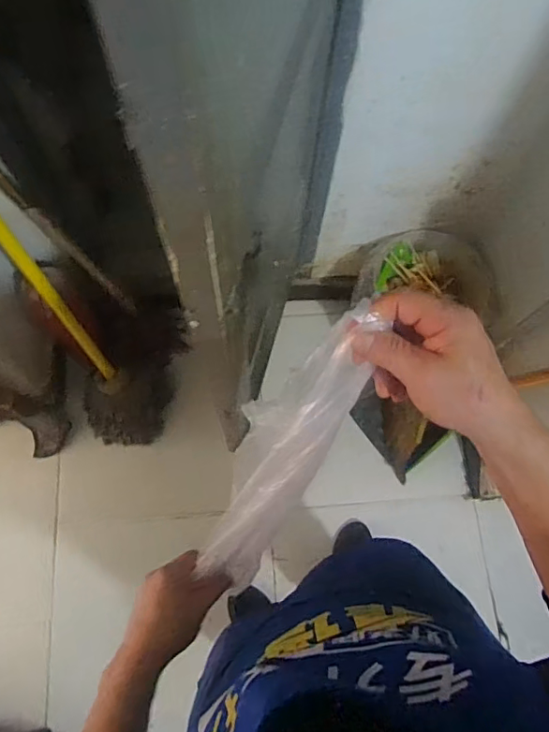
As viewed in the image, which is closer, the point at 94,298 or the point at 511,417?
the point at 511,417

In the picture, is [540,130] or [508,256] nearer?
[540,130]

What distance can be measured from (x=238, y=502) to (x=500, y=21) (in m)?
0.914

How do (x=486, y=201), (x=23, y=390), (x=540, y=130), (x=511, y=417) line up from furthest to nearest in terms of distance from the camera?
1. (x=23, y=390)
2. (x=486, y=201)
3. (x=540, y=130)
4. (x=511, y=417)

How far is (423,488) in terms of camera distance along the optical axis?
151.1cm

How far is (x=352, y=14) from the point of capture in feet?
2.628

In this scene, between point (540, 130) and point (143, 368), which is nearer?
point (540, 130)

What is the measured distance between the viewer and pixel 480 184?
1.170 meters

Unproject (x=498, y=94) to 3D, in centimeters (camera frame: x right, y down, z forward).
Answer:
(43.0, -52.2, 101.1)

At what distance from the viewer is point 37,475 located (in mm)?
1478

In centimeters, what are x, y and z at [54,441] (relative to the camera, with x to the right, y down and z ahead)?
(-62.3, 21.4, 149.6)

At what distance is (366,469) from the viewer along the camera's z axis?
154.2cm

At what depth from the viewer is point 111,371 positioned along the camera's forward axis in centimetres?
141.2

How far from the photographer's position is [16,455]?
1493 mm

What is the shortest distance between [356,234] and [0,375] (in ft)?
3.081

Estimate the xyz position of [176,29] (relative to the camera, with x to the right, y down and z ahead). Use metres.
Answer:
(-0.138, -0.475, 0.745)

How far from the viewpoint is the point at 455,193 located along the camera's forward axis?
1.226m

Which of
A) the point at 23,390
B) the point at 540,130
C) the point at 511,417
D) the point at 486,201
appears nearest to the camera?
the point at 511,417

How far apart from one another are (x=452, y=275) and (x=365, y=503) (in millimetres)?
678

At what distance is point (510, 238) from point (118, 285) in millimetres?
944

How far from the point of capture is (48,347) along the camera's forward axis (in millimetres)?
1425

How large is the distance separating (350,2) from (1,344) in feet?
3.244

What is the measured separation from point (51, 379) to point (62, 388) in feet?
0.180
